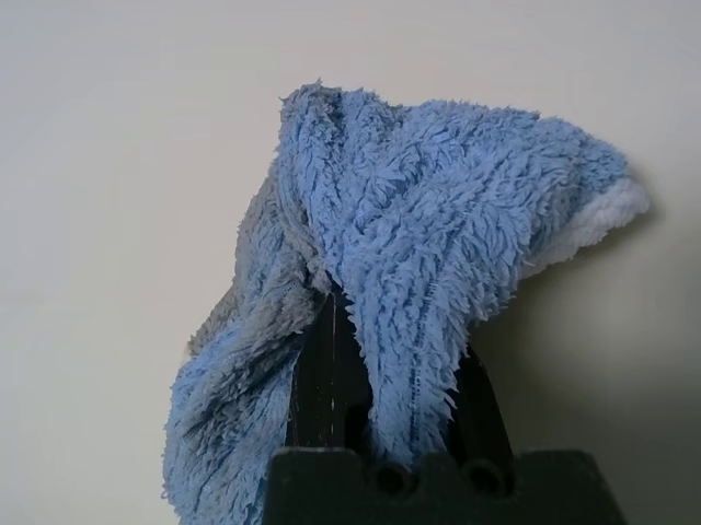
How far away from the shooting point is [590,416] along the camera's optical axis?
4.57 inches

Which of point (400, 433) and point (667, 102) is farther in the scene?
point (667, 102)

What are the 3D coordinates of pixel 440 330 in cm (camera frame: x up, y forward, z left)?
(-1.3, 8.3, -1.9)

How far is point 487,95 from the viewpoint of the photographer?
151 mm

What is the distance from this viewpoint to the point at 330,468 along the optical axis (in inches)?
2.45

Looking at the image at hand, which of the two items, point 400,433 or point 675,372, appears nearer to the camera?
point 400,433

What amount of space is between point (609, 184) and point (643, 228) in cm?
2.9

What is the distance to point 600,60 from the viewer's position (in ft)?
0.45

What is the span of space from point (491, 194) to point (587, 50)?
85mm

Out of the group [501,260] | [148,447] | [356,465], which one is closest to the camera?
[356,465]

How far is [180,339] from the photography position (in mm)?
185

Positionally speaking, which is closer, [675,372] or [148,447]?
[675,372]

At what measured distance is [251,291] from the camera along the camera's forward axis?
11.9cm

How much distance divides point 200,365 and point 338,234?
0.155 ft

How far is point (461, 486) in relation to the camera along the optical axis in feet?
0.20

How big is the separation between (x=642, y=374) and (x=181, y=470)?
0.12 metres

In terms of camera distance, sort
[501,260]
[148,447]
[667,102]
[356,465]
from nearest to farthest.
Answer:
[356,465] → [501,260] → [667,102] → [148,447]

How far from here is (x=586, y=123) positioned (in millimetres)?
134

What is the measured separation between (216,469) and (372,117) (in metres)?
0.10

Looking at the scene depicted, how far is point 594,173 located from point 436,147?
0.124 feet

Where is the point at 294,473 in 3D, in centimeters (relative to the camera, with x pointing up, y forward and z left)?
(-3.0, 6.1, 0.7)

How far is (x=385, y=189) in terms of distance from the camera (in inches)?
4.03

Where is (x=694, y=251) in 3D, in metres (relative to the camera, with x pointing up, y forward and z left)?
(0.003, 0.113, -0.093)
